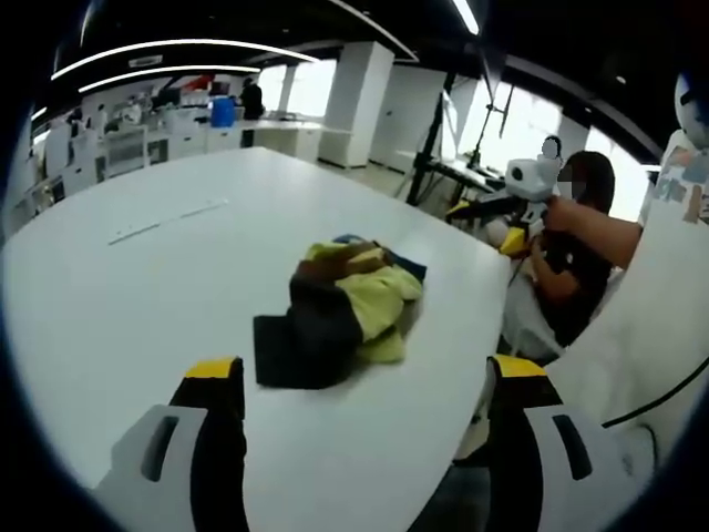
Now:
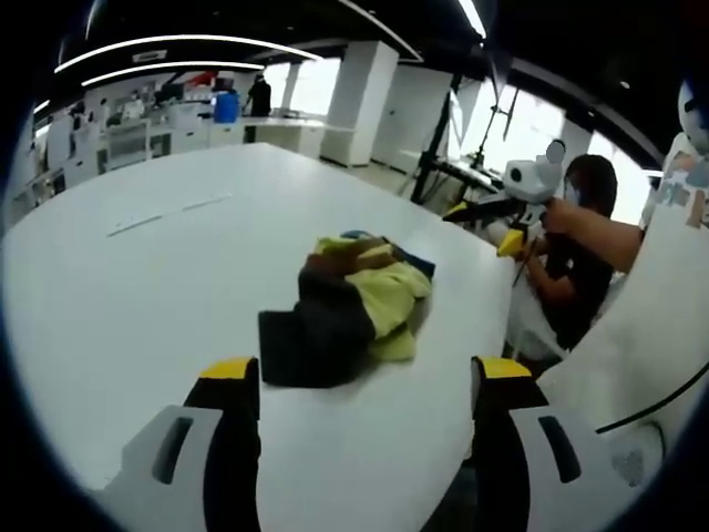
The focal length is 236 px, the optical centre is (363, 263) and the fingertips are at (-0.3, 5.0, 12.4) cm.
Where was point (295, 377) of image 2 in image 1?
[288, 379]
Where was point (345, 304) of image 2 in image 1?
[335, 308]
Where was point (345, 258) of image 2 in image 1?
[335, 263]
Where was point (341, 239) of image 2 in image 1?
[333, 245]
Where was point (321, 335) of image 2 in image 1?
[313, 338]
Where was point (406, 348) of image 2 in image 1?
[395, 350]
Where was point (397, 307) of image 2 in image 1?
[385, 310]
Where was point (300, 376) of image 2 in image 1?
[293, 378]
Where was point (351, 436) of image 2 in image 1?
[342, 435]
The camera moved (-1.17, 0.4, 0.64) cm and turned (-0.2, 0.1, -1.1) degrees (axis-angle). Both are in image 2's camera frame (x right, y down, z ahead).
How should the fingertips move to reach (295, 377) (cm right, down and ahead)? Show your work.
Match in image 1: (288, 379)
Lens distortion: too large to triangulate
Estimated depth ≈ 18.5 cm
Right of the camera ≈ -6.1 cm
Down from the camera ≈ 10.0 cm
Offset = (right, down, depth) − fingertips = (-6.1, 10.0, 18.5) − (-0.3, 5.0, 12.4) = (-5.8, 5.0, 6.1) cm
Would closing now pinch that exact spot? no
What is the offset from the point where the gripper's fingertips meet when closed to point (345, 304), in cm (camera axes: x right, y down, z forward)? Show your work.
Match in image 1: (335, 308)
Lens distortion: small
Without the rotation = (335, 308) rotated by (0.2, -0.1, 1.1) degrees = (334, 307)
Parallax in x = 334 − 345 = -11 px
Pixels from centre = 334 − 363 = -29 px
Depth = (focal length × move right − pixels from centre × move ahead) ÷ parallax = (236 × (-1.17) − (-29) × 0.64) ÷ (-11) = (-276.12 − (-18.56)) ÷ (-11) = -257.56 ÷ (-11) = 23.4 cm
Right of the camera = (x − centre x) × depth ÷ focal length = (345 − 363) × 23.4 ÷ 236 = -1.8 cm
Down from the camera = (y − centre y) × depth ÷ focal length = (304 − 263) × 23.4 ÷ 236 = 4.1 cm
Offset = (right, down, depth) − fingertips = (-1.8, 4.1, 23.4) − (-0.3, 5.0, 12.4) = (-1.5, -0.9, 11.0) cm
Would closing now pinch that exact spot? no
